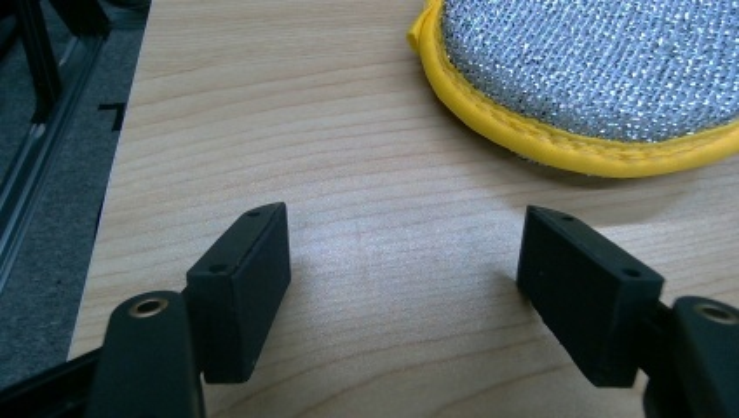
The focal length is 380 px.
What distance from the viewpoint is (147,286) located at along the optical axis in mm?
107

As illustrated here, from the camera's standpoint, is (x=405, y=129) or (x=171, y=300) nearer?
(x=171, y=300)

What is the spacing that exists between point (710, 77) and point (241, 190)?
0.152m

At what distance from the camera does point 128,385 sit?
4.7 cm

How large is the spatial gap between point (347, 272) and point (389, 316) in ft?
0.057

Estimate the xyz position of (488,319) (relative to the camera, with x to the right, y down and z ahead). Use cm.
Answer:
(3.3, 3.1, 10.5)

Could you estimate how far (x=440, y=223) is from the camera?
119 mm

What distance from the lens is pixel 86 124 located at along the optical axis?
3.331 feet

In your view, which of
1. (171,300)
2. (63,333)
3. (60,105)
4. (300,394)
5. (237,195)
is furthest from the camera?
(60,105)

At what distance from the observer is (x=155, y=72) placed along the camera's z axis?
0.149m

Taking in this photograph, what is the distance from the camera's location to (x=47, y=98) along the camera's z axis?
102.8 cm

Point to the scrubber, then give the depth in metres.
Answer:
(591, 60), 0.120 metres

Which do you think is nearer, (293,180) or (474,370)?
(474,370)

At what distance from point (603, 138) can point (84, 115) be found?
127.6 centimetres

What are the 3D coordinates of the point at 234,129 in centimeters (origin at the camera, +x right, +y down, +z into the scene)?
(-4.9, -2.9, 13.6)

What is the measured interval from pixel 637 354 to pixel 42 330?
1.012m

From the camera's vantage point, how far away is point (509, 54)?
0.120m

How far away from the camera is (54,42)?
3.822ft
